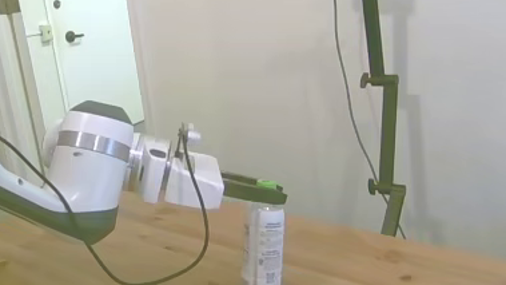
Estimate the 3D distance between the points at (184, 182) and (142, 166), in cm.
8.0
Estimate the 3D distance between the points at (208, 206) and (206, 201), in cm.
0.8
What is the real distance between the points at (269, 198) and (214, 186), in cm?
11.9
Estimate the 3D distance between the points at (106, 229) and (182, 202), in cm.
10.6
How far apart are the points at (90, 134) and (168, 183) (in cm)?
12.4
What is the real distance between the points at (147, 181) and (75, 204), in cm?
11.3
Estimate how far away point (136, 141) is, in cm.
74.9
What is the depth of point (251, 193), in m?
0.749
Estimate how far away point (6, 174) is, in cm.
56.4
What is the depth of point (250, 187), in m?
0.747
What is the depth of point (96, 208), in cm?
63.2
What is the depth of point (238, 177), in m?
0.787
